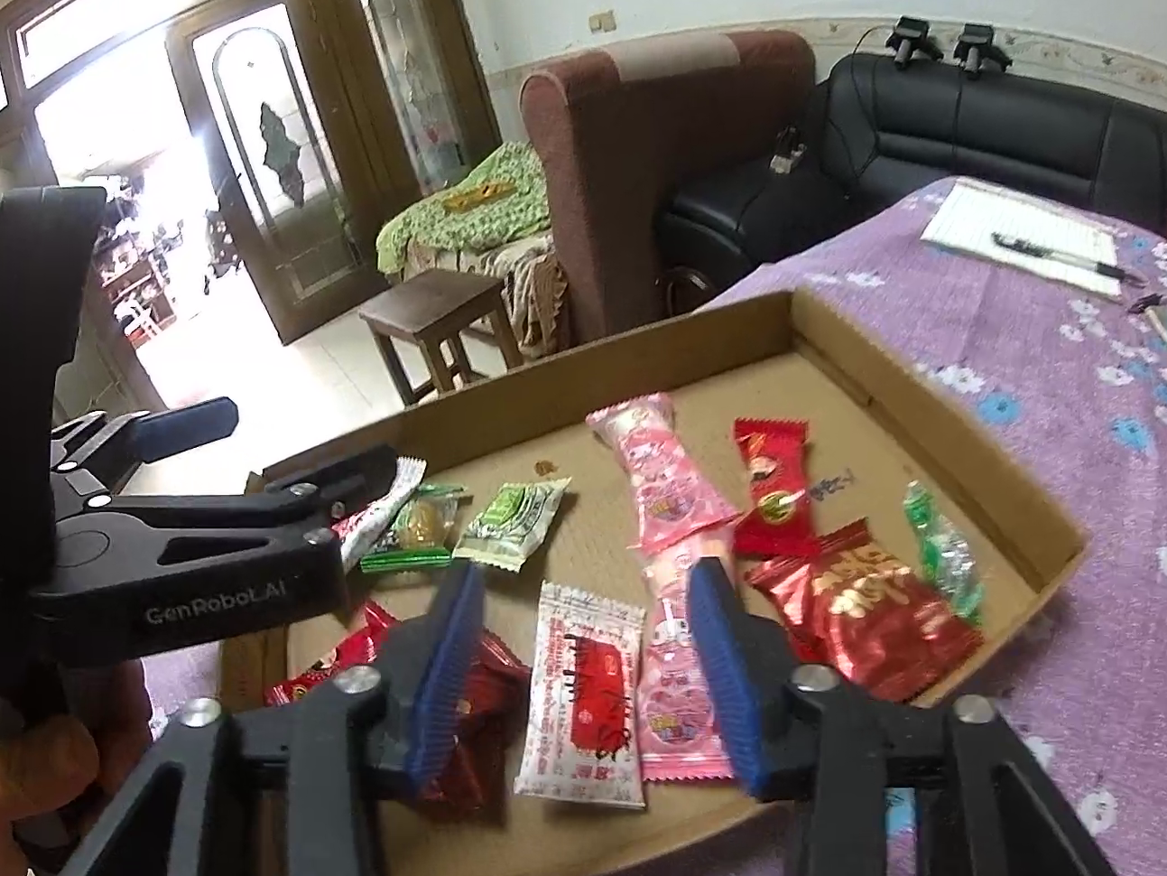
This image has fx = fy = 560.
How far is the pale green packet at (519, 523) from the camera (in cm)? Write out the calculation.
Physical size: about 2.7 cm
Endpoints: (491, 501), (543, 543)
Size in pixels = sqrt((543 - 491)^2 + (543 - 501)^2) = 67 px
Distance = focal length * physical size / size in pixels = 560 * 2.7 / 67 = 22.6 cm
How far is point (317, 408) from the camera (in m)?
2.031
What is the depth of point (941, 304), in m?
0.311
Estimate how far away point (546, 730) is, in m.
0.144
